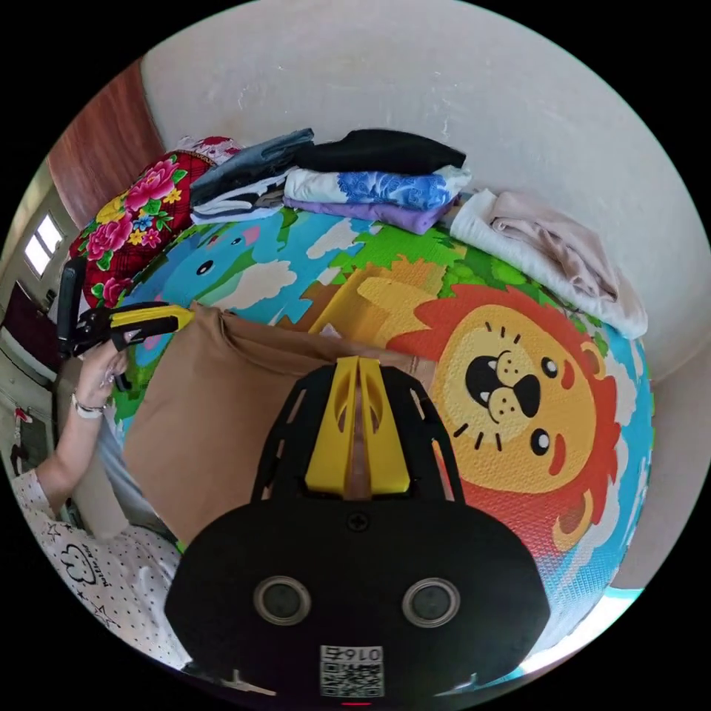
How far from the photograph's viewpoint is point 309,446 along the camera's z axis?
7.0cm

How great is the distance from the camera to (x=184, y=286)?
0.383 m

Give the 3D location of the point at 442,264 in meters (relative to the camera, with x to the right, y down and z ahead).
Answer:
(0.149, -0.175, 0.332)

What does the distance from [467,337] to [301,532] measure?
0.937ft

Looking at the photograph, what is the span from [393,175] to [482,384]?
1.278 ft

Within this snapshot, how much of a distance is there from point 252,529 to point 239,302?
0.376 metres

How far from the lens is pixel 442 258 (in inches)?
13.41

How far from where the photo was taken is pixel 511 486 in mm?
174

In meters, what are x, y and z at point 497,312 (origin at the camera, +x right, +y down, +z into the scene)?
(0.214, -0.077, 0.278)

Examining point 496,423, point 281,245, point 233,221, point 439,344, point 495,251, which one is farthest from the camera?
point 233,221

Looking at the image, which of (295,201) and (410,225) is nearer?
(410,225)

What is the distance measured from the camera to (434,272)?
1.063 ft

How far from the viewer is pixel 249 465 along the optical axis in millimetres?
205

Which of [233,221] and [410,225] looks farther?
[233,221]

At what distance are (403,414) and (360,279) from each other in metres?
0.291

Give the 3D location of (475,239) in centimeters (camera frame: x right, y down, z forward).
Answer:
(22.6, -23.7, 32.7)

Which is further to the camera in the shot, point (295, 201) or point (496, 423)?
point (295, 201)

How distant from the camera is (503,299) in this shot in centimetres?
29.0

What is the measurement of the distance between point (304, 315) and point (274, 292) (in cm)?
8.6

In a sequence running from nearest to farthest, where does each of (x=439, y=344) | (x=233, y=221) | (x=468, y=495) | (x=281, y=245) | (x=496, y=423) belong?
(x=468, y=495), (x=496, y=423), (x=439, y=344), (x=281, y=245), (x=233, y=221)

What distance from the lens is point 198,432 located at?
22.3cm

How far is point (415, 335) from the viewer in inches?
10.65

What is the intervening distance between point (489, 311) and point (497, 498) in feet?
0.846
